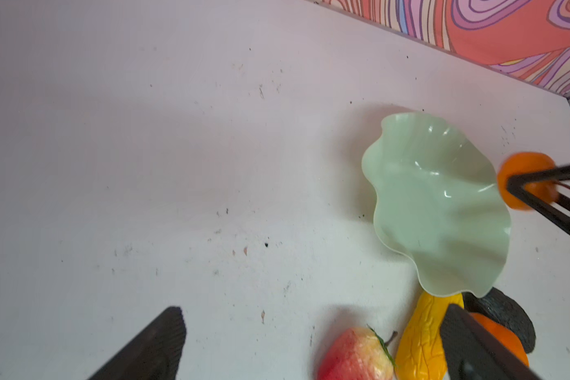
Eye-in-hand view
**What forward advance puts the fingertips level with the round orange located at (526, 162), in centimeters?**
That'd be 19.5 cm.

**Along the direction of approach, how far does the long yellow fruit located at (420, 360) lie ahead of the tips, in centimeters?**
10.8 cm more.

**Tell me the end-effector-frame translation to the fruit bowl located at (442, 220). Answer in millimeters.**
The TCP reaches the fruit bowl located at (442, 220) after a tool-frame translation of 203 mm right, 161 mm down and 269 mm forward.

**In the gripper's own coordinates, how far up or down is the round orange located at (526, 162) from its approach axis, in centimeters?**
In the end effector's frame, the vertical correction needed to align with the round orange located at (526, 162) is 3.7 cm down.

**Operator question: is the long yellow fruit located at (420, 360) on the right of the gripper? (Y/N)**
Y

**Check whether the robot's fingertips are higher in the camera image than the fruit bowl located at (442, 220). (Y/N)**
N.

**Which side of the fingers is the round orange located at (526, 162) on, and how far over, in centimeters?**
For the round orange located at (526, 162): 23.1 cm right.

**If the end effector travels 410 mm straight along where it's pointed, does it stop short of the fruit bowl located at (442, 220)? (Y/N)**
N

